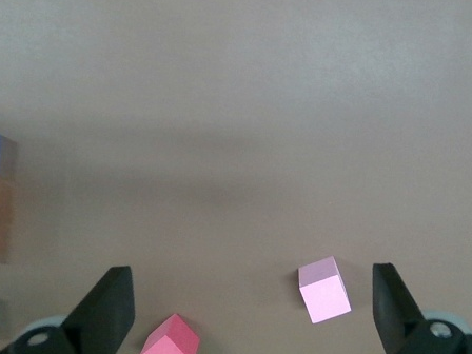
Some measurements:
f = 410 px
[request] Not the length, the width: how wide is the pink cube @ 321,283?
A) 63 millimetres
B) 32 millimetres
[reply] A
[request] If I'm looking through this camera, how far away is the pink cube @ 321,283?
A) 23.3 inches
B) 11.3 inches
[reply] A
